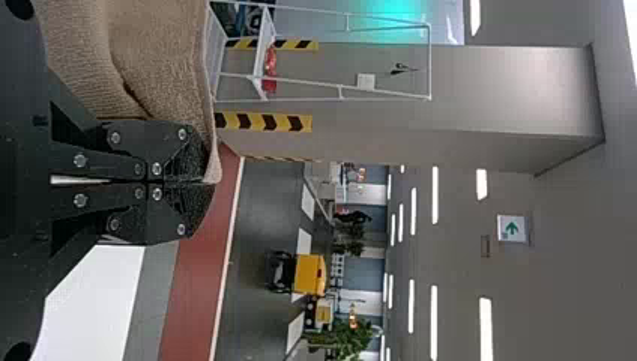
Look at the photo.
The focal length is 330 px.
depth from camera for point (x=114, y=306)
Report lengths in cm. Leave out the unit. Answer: 50.1
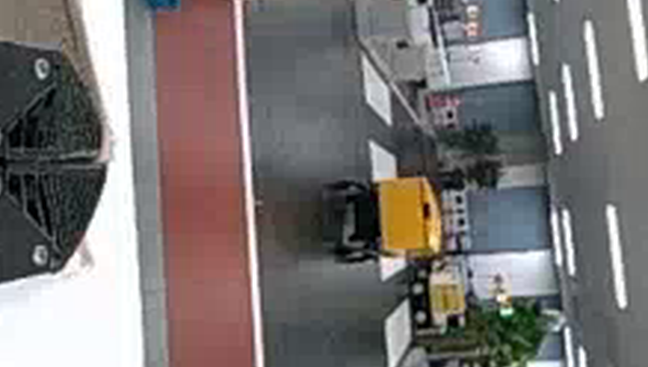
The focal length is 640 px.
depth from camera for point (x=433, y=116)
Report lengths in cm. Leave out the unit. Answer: 1216.9
